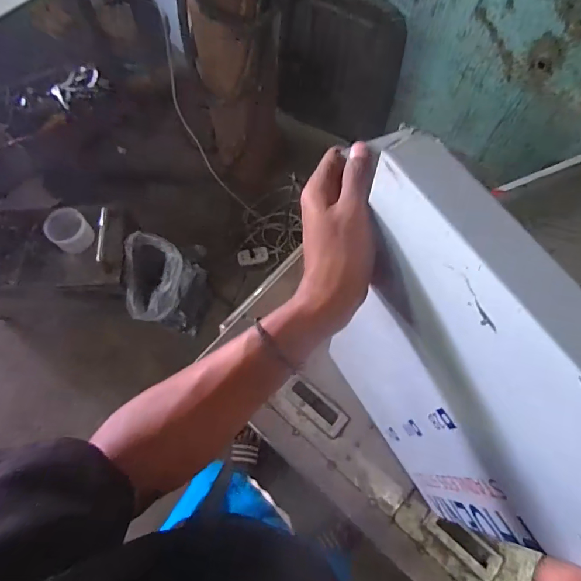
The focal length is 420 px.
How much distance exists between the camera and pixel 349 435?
2.201 feet

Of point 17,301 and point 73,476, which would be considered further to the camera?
point 17,301

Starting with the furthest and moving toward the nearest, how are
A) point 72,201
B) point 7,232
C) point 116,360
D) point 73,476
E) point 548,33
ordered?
point 72,201
point 116,360
point 7,232
point 548,33
point 73,476

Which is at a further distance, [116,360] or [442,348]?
[116,360]

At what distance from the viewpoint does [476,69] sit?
1.242 meters

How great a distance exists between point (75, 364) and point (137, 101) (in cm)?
109.4

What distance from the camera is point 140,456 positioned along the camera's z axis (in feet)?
1.095

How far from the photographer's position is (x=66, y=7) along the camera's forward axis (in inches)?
50.42

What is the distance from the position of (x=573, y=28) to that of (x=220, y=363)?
120.6cm

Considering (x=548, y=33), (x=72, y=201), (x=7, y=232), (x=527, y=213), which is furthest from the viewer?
(x=72, y=201)

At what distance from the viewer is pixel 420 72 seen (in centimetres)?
139.3

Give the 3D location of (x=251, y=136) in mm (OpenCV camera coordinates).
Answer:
(-127, -503, 1356)

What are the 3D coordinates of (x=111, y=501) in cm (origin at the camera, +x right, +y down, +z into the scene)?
(-11.9, 14.0, 27.5)

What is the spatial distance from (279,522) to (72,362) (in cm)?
118.7

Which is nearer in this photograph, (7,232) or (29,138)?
(7,232)

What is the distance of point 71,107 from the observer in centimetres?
159.4

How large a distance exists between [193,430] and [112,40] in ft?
5.496

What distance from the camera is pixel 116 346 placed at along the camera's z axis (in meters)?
1.544

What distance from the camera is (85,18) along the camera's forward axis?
1.355 meters

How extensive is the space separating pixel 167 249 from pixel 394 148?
1.171 metres

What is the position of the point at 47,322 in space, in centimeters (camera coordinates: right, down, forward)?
(-83.8, 11.2, 142.9)

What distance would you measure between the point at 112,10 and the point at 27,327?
1.222 m

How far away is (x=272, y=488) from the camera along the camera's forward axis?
135.0 cm
